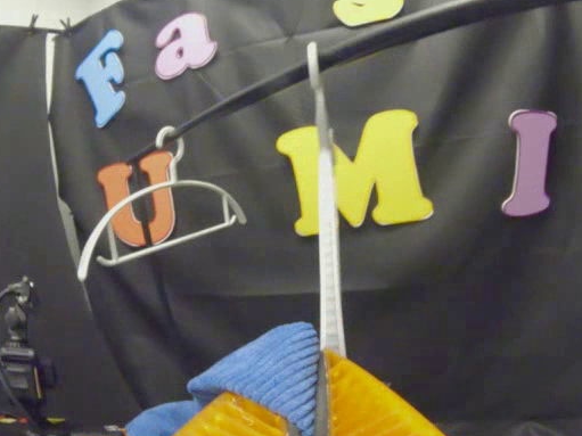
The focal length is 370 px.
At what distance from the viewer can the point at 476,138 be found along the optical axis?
0.809 metres

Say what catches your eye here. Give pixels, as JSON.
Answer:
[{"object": "rail", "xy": [485, 9]}]

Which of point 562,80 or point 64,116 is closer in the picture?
point 562,80

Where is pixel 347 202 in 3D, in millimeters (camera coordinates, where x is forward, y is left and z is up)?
(941, -148, 47)

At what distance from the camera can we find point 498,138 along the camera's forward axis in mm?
790

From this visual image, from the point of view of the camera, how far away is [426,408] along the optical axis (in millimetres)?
1033

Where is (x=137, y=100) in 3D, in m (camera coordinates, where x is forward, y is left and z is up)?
(0.989, 0.471, 0.401)

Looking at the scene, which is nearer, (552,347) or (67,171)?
(552,347)

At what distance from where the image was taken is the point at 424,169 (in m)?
0.866

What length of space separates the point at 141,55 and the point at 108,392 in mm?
1207

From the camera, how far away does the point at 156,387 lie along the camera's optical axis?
1016 millimetres

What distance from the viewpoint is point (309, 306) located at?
1.011 meters

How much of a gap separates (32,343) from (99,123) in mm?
812

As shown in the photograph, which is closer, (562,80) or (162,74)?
(562,80)

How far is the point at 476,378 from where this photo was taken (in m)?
0.951

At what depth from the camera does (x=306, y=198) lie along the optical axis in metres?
0.968

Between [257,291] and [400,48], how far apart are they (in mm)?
835

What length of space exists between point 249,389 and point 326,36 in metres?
0.958
